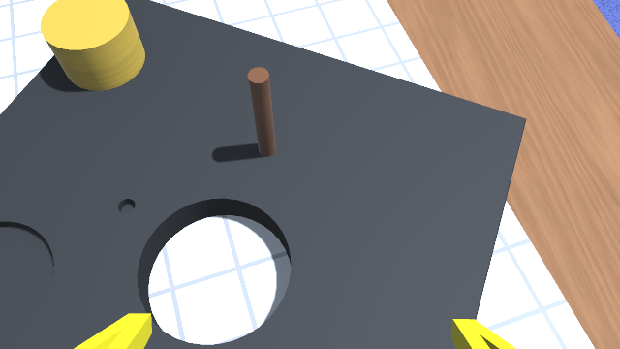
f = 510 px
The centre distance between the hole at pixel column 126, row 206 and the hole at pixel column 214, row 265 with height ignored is 42 mm.
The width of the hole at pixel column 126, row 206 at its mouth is 6 mm.
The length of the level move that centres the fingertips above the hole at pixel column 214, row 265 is 50 mm.
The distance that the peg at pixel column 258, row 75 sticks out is 44 mm.
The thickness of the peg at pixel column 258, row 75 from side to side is 7 mm.
